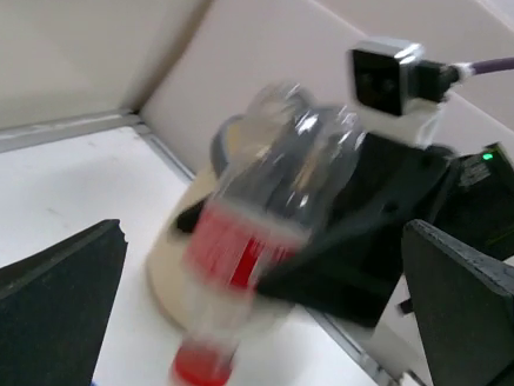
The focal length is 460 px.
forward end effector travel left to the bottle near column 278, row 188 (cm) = 4.0
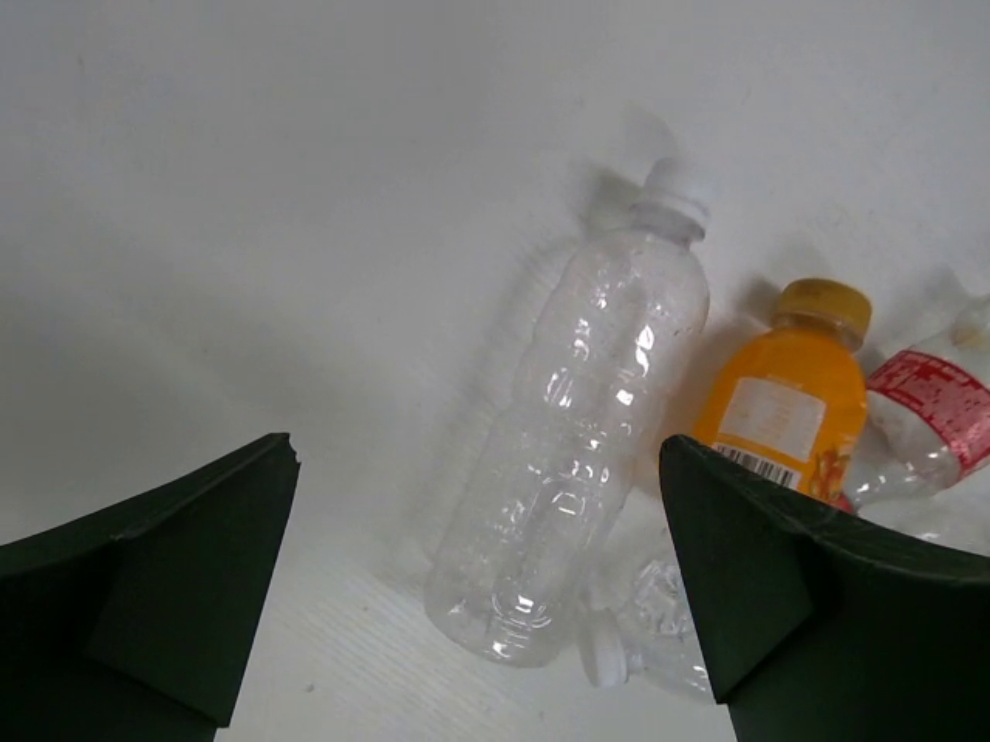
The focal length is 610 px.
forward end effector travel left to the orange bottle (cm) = 6.2
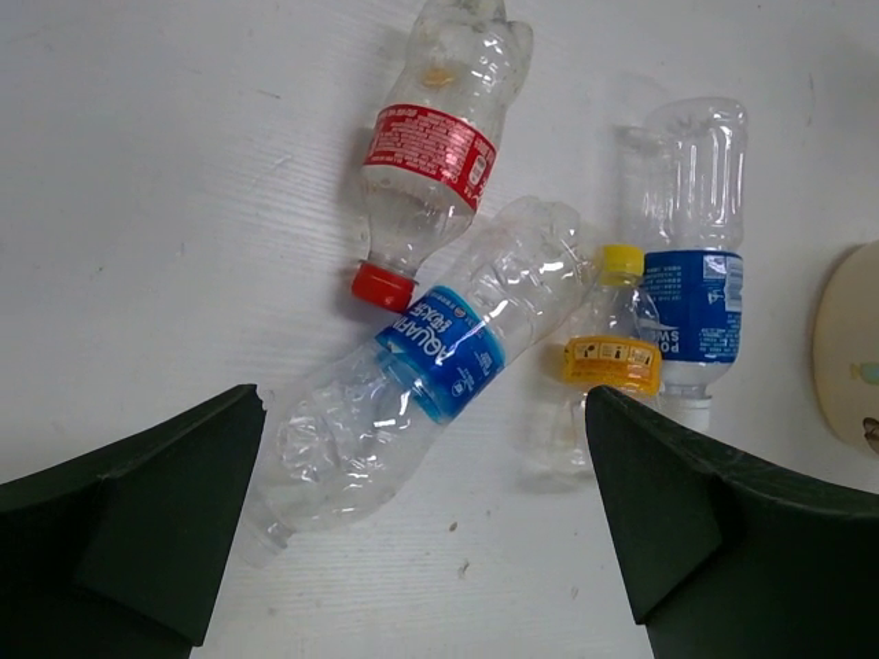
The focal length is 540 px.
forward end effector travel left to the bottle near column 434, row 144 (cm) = 14.1
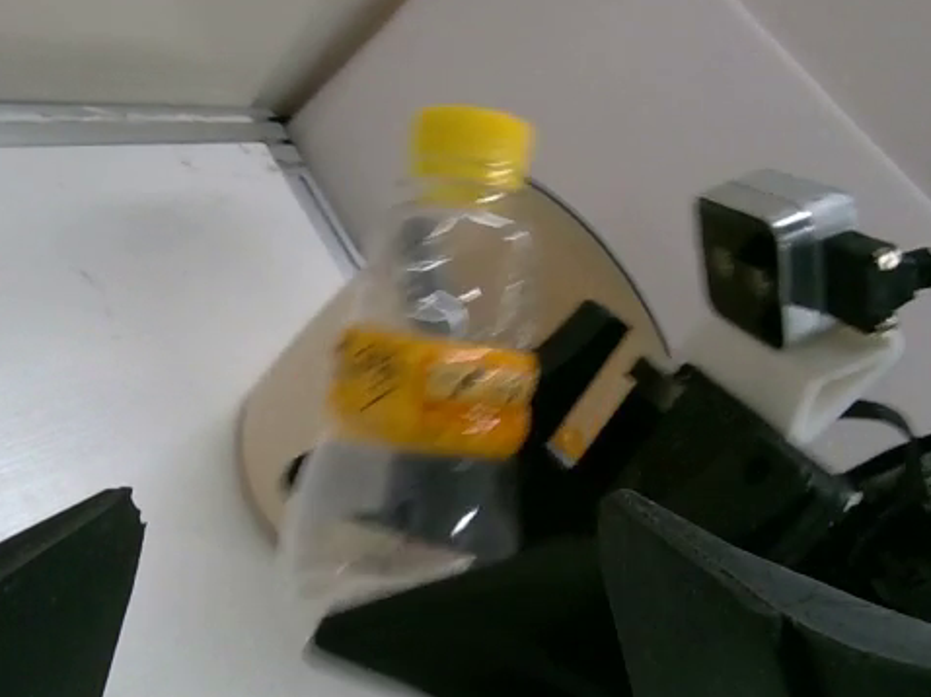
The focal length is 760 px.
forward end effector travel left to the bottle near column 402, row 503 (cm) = 2.7
